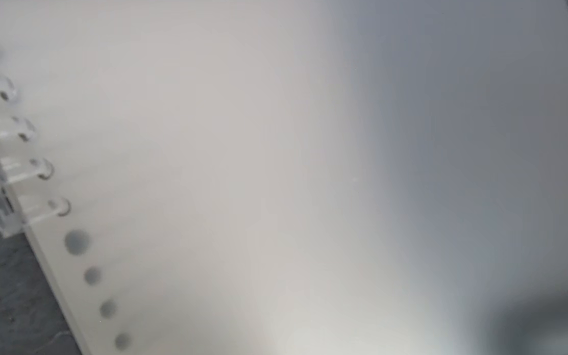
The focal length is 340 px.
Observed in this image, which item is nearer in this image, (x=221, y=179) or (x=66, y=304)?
(x=66, y=304)

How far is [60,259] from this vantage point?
0.080 meters

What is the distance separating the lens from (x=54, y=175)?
0.271ft

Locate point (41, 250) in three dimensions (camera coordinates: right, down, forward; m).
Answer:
(-0.063, 0.017, 0.077)

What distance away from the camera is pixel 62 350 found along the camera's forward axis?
0.076 m

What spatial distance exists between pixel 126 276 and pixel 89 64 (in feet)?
0.186

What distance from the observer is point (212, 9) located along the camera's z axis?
111mm

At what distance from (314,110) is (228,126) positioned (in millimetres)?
34

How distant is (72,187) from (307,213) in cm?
7.3

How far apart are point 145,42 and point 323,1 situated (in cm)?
7.0

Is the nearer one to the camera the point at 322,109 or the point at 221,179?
the point at 221,179

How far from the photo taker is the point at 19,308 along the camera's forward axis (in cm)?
7.1

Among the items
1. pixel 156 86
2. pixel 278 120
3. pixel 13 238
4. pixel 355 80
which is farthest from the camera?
pixel 355 80

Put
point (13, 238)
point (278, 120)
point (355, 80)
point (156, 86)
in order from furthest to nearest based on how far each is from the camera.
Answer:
point (355, 80) > point (278, 120) > point (156, 86) > point (13, 238)

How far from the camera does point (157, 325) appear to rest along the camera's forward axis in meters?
0.093

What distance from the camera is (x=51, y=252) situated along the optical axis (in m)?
0.079

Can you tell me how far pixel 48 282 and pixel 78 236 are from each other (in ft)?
0.045

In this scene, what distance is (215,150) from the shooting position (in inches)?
4.10

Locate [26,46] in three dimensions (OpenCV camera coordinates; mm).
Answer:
(-68, -33, 83)

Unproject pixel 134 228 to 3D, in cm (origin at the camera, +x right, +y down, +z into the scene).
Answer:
(-4.4, 1.4, 9.3)

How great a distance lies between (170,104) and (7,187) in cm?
4.9

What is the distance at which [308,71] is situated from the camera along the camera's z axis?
0.129 meters
